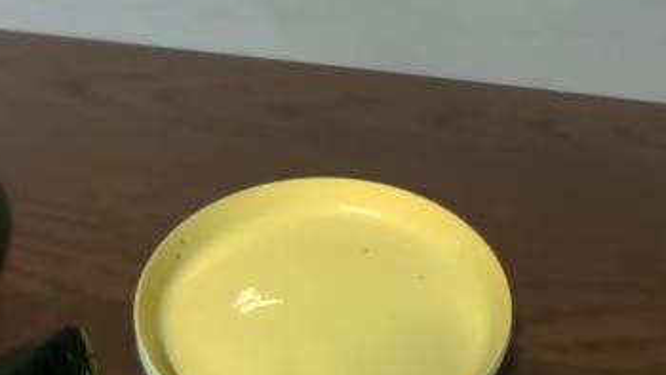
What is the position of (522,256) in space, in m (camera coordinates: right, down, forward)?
(0.120, 0.043, 0.382)

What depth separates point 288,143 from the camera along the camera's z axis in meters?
0.490

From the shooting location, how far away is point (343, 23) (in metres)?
0.595

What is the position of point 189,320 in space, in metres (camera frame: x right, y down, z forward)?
(-0.071, 0.066, 0.320)

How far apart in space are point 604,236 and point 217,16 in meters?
0.420

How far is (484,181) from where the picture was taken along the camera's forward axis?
17.73 inches

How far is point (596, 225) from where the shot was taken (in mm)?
411

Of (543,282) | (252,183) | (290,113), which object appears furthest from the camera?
(290,113)

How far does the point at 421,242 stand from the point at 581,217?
0.426ft

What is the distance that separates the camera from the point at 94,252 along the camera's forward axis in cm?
37.7

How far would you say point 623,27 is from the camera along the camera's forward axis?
1.781 feet

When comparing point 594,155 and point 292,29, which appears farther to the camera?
point 292,29

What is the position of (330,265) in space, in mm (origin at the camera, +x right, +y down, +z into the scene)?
(-1, 44, 357)

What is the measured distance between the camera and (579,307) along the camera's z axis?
0.344 m

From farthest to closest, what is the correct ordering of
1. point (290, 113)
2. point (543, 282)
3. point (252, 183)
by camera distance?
1. point (290, 113)
2. point (252, 183)
3. point (543, 282)

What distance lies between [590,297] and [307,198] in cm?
17.9

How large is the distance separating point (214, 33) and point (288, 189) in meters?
0.303

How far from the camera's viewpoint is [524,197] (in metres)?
0.437

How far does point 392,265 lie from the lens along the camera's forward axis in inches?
14.04

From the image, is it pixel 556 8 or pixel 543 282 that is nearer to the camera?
pixel 543 282

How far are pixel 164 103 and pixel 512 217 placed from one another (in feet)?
1.008

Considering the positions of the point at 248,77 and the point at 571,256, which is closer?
the point at 571,256

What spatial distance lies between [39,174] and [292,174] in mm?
173
